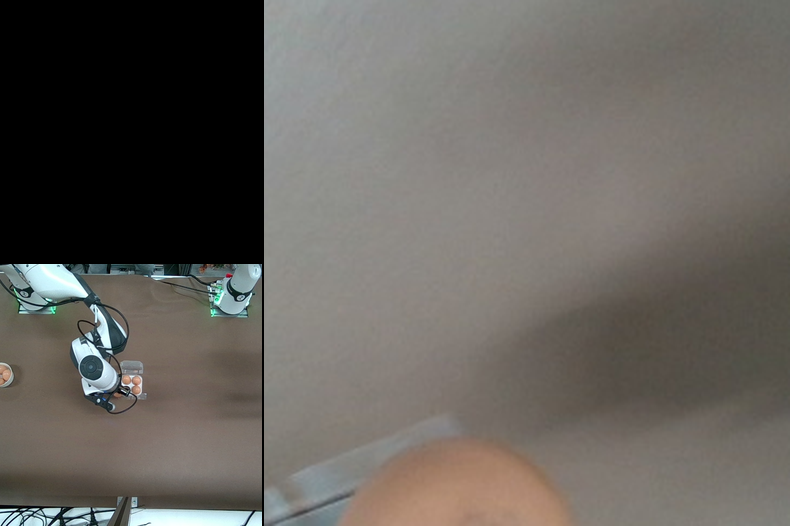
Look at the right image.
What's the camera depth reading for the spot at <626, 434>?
9.9 inches
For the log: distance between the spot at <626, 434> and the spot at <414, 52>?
5.0 inches
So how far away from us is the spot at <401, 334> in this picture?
9.7 inches
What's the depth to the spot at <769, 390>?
9.6 inches
